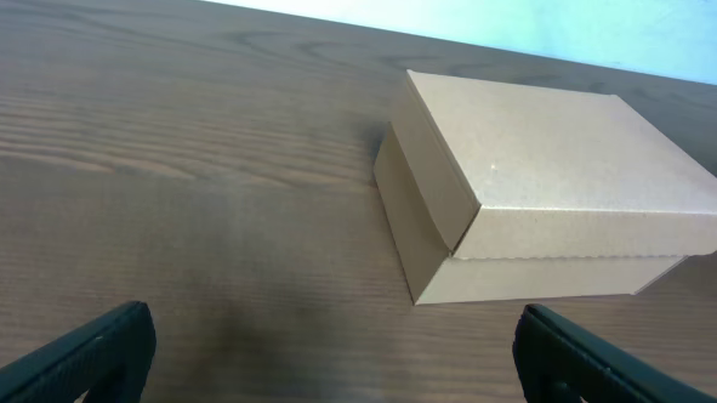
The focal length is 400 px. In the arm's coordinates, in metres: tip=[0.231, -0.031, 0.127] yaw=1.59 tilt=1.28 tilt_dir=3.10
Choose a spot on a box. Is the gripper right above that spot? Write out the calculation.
Box: at (548, 202)
Spot straight below the gripper: below the picture
Gap right in the picture ≈ 0.124 m
Gap up in the picture ≈ 0.097 m
Picture right, in the arm's axes = (cos(yaw), sin(yaw)) = (cos(1.59), sin(1.59)) = (-0.019, 1.000)
Picture up, in the arm's axes = (-sin(yaw), cos(yaw)) = (-1.000, -0.019)
Move = gap right * picture right + gap up * picture up = 0.124 * (-0.019, 1.000) + 0.097 * (-1.000, -0.019) = (-0.099, 0.122) m
New position = tip + move = (0.231, -0.031) + (-0.099, 0.122) = (0.132, 0.091) m
Distance to move = sqrt((-0.099)^2 + 0.122^2) = 0.157 m
Lined up (within 0.02 m)? 0.157 >= 0.02, so no
